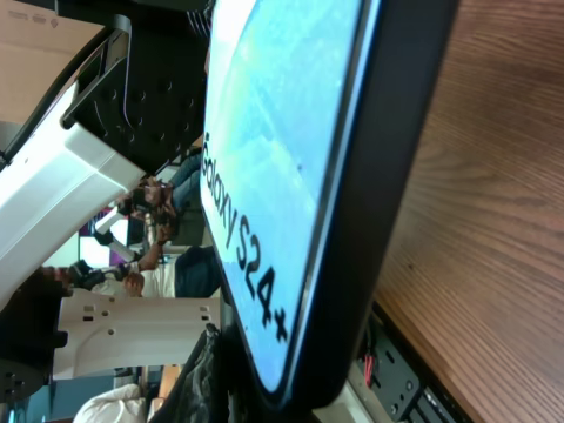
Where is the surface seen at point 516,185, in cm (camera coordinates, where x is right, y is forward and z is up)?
(19.8, 34.2, 2.3)

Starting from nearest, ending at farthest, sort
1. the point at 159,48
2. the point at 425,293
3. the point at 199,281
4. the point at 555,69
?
the point at 159,48
the point at 555,69
the point at 425,293
the point at 199,281

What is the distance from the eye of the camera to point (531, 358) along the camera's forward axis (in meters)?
0.32

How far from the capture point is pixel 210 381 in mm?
65

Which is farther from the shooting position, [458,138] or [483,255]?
[458,138]

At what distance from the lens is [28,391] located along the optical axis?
30.8 cm

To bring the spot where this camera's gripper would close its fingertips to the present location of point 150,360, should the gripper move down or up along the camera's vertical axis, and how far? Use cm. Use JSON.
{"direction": "down", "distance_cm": 11.0}

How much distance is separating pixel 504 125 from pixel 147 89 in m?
0.31

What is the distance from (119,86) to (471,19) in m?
0.35

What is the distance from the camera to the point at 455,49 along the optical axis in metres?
0.40

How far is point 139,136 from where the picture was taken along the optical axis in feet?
0.74

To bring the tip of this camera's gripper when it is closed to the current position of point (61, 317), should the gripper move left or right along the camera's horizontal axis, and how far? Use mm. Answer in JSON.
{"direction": "left", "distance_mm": 193}

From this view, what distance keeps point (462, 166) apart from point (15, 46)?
0.71 metres

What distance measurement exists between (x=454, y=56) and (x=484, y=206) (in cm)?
15.7

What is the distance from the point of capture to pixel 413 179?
450mm

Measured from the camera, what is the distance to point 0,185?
23.7cm

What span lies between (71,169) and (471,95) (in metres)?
0.36

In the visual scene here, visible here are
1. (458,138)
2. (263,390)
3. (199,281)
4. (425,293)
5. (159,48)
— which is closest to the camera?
(263,390)

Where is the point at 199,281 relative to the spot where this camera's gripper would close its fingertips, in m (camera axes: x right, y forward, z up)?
(-0.412, 1.808, -0.319)

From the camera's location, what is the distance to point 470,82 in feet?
1.27

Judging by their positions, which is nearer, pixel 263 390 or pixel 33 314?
pixel 263 390

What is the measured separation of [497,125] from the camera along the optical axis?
360 millimetres

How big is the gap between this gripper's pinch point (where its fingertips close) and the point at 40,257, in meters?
0.24

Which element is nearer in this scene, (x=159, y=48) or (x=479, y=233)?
(x=159, y=48)

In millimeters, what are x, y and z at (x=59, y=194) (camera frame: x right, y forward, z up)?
(-148, 240, 11)

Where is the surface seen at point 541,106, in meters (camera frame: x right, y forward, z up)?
(0.209, 0.327, 0.085)

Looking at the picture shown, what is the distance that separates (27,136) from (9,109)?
0.55 m
